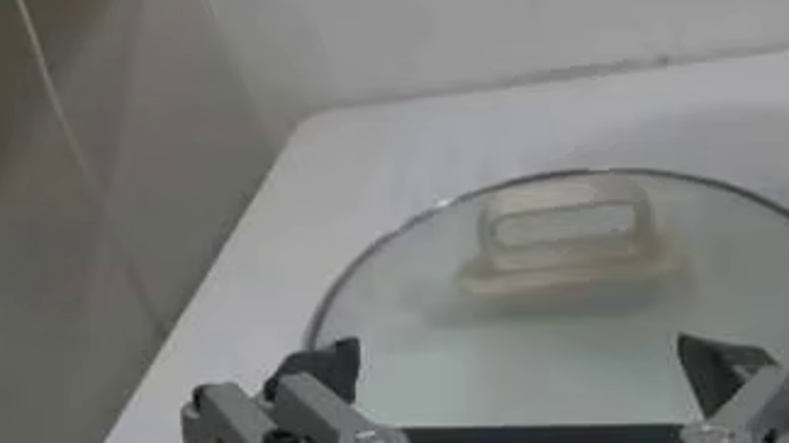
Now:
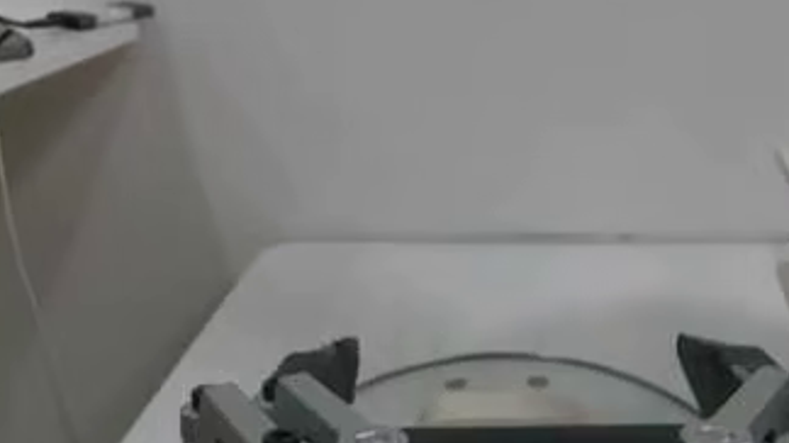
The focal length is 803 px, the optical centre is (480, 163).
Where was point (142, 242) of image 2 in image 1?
[184, 129]
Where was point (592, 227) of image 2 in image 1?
[630, 55]
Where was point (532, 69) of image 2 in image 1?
out of view
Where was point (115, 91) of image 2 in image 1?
out of view
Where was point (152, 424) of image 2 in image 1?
[222, 273]
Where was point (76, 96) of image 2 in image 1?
out of view
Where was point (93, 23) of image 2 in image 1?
out of view
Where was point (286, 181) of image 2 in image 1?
[316, 48]
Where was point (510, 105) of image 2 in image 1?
out of view
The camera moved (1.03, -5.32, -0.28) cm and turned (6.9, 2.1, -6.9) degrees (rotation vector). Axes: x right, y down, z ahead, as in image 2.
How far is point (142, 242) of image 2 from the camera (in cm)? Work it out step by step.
In image 1: (184, 129)
Lens distortion: small
Without the rotation = (184, 129) rotated by (-6.9, -2.1, 6.9) degrees = (151, 188)
Disparity in y = 188 - 242 = -54 px
Pixels from centre = 188 - 163 = 25 px
Depth = (focal length * move down - pixels from centre * move ahead) / disparity = (803 * (-5.32) - 25 * (-0.28)) / (-54) = (-4271.96 - (-7)) / (-54) = -4264.96 / (-54) = 79.0 cm
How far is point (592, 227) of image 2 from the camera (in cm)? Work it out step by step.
In image 1: (630, 55)
Lens distortion: small
Without the rotation = (630, 55) rotated by (-6.9, -2.1, 6.9) degrees = (605, 169)
Disparity in y = 169 - 227 = -58 px
Pixels from centre = 169 - 163 = 6 px
Depth = (focal length * move down - pixels from centre * move ahead) / disparity = (803 * (-5.32) - 6 * (-0.28)) / (-58) = (-4271.96 - (-1.68)) / (-58) = -4270.28 / (-58) = 73.6 cm
